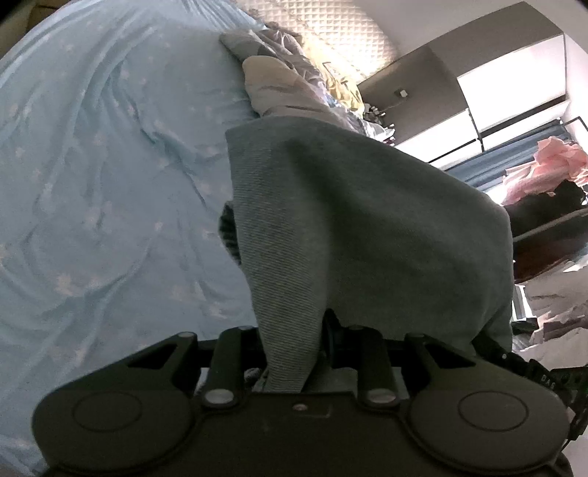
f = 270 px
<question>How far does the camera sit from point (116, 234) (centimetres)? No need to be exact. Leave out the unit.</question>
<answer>37</answer>
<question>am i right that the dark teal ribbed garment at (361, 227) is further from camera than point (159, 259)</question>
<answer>no</answer>
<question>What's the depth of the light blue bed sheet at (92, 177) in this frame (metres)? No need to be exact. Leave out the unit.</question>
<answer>0.36</answer>
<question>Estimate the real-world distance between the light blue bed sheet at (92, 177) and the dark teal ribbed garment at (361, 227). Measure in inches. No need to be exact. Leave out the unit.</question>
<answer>18</answer>
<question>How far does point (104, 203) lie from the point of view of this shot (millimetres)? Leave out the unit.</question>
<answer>368</answer>
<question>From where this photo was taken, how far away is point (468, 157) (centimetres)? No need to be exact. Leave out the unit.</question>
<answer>201</answer>
